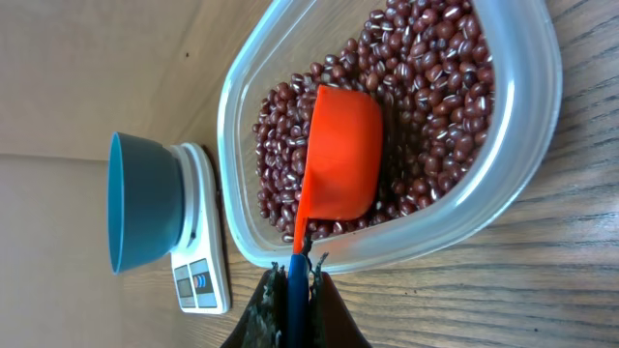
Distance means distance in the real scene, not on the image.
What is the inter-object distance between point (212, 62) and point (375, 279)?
354 millimetres

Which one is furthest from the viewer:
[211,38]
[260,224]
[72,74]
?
[72,74]

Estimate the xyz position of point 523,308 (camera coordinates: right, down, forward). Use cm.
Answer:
(8.9, 5.6, 12.8)

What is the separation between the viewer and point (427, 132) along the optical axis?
137mm

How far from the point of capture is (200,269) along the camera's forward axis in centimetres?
37.0

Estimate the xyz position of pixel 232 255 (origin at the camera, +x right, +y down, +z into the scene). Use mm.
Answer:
(-83, 93, 351)

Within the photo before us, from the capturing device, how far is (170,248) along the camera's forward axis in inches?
14.77

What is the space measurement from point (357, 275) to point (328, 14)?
0.19 meters

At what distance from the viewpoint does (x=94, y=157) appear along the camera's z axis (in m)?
1.01

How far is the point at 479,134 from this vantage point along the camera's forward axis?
11.5 centimetres

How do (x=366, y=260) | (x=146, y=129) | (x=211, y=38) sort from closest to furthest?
(x=366, y=260) < (x=211, y=38) < (x=146, y=129)

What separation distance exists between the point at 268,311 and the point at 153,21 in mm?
560

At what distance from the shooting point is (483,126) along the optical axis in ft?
0.37

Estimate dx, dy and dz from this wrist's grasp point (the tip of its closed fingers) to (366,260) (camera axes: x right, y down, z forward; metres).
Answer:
(0.020, -0.005, 0.010)

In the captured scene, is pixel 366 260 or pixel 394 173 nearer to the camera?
pixel 366 260

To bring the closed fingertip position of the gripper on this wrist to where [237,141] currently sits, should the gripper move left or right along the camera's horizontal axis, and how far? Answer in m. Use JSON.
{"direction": "left", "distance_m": 0.042}

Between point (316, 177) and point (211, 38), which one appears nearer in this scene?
point (316, 177)

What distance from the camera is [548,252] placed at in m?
0.12

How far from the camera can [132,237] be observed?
0.32 metres

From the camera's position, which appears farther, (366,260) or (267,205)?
(267,205)

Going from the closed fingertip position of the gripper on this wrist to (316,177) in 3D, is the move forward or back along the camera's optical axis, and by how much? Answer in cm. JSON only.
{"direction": "forward", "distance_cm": 3.1}

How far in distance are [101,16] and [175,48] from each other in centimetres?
12.0

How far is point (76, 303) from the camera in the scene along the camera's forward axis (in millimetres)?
959

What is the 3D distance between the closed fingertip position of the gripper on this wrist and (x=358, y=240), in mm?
24

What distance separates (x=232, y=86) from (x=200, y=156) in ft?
0.76

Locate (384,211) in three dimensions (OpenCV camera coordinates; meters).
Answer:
(0.036, 0.018, 0.147)

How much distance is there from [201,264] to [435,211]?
1.111ft
